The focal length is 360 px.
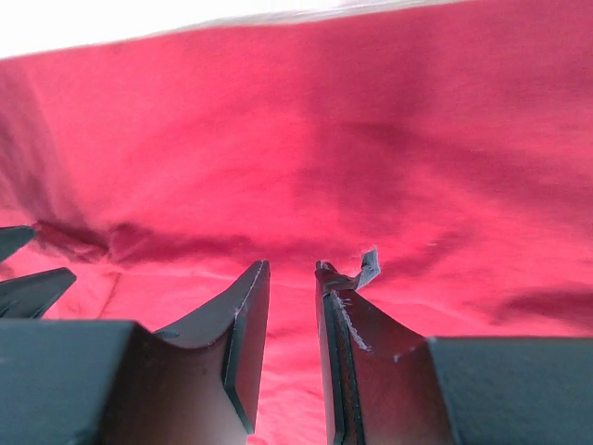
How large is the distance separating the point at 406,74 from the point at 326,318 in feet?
0.290

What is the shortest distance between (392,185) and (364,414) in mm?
107

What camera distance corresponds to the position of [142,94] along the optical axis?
0.176 meters

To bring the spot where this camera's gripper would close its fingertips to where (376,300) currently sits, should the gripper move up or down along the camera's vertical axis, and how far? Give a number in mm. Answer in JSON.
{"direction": "down", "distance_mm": 24}

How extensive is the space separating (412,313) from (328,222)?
0.067 metres

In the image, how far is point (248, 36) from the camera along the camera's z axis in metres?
0.141

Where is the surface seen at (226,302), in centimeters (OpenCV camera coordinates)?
(-1.9, 2.1, 9.4)

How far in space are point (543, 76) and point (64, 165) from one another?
0.833 ft

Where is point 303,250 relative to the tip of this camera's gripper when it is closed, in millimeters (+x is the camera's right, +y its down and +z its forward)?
(6, -3, 42)

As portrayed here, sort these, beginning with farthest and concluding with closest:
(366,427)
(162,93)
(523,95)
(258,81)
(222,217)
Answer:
(222,217), (162,93), (258,81), (523,95), (366,427)

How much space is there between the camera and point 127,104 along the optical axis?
182 mm

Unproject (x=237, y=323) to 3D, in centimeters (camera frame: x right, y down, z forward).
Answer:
(-1.3, 2.3, 8.1)

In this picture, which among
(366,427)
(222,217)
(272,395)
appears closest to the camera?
(366,427)

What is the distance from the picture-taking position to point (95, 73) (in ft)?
0.589

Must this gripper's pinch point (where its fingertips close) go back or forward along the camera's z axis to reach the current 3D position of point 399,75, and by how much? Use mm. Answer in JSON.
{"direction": "back", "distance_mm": 21}

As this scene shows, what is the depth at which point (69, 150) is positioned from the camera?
219 mm

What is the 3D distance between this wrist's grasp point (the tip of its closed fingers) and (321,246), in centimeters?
3.9

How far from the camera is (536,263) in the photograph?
148 millimetres

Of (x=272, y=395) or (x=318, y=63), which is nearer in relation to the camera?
(x=318, y=63)

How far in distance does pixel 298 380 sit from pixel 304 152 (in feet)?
0.592

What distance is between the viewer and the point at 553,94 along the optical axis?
0.377ft

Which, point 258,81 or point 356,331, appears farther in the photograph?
point 258,81

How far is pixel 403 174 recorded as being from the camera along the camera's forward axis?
0.486 ft

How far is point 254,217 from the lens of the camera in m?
0.191

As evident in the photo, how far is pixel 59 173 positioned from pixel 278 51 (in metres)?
0.179

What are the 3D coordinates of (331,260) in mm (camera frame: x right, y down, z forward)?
(17, 20, 188)

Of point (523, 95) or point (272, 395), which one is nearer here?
point (523, 95)
